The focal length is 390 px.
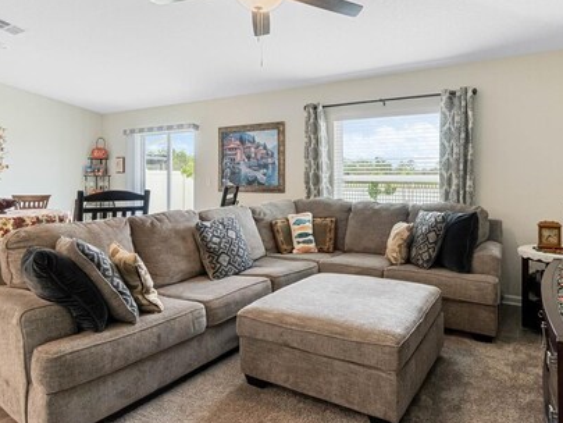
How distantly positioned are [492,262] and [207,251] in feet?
7.22

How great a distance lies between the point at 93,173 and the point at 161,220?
4970 mm

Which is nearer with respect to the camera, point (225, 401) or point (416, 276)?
point (225, 401)

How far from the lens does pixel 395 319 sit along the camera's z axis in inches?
79.4

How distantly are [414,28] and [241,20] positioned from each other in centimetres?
154

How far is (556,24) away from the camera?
9.05ft

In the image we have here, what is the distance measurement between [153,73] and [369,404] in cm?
461

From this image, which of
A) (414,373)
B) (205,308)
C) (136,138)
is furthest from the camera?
(136,138)

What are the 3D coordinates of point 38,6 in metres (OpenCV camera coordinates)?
(-2.20, -1.89, 3.71)

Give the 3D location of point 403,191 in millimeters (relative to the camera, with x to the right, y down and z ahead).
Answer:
(1400, -234, 4316)

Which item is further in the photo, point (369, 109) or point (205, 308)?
point (369, 109)

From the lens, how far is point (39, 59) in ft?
16.7

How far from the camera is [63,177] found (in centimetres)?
711

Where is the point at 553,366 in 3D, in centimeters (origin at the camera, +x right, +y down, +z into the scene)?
(107, 60, 147)

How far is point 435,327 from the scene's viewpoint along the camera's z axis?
2.43 meters

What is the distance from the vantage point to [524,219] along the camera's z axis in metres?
3.54

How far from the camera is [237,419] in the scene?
6.93 ft

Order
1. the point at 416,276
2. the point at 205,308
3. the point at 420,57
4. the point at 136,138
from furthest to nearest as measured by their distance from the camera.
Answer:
the point at 136,138 > the point at 420,57 > the point at 416,276 > the point at 205,308

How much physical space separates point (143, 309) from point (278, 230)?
190 cm

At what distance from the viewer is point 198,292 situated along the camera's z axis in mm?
2729

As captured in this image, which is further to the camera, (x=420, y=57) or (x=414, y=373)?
(x=420, y=57)

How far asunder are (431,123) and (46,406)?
3.85 meters

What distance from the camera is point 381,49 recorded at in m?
3.60
